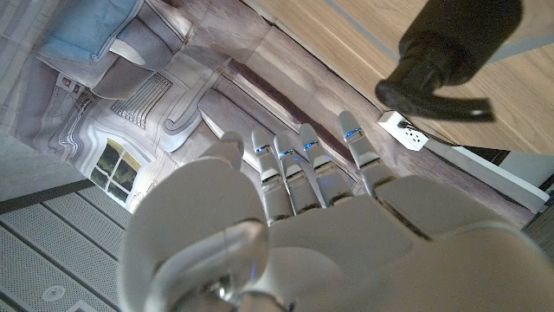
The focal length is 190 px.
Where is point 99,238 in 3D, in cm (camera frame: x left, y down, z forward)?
(114.7, 46.1, 127.0)

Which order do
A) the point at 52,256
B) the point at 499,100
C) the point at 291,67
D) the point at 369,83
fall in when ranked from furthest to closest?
1. the point at 52,256
2. the point at 291,67
3. the point at 369,83
4. the point at 499,100

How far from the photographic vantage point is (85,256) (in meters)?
1.15

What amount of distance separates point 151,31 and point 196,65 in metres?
0.20

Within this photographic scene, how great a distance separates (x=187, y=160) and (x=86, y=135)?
391 millimetres

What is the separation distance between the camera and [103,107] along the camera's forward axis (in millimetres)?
663

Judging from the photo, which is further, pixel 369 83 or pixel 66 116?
pixel 66 116

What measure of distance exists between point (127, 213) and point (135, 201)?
104.2 cm

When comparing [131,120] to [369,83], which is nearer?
[369,83]

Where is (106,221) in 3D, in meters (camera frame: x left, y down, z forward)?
(1.206, 0.390, 1.391)

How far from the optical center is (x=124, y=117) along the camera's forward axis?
0.65m

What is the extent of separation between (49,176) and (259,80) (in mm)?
1591

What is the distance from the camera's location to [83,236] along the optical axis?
1.22m

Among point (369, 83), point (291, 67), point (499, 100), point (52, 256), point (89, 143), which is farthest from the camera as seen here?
point (52, 256)

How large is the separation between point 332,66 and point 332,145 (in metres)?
0.25

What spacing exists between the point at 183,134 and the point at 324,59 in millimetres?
527

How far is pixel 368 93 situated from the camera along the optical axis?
643 millimetres

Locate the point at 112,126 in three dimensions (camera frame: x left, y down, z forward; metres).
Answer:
(0.559, -0.113, 0.666)

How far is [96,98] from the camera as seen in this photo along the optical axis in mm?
685

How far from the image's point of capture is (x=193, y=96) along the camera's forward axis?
629 millimetres

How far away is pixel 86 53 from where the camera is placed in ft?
2.15

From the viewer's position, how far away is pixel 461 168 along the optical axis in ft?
2.00

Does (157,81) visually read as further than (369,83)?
Yes
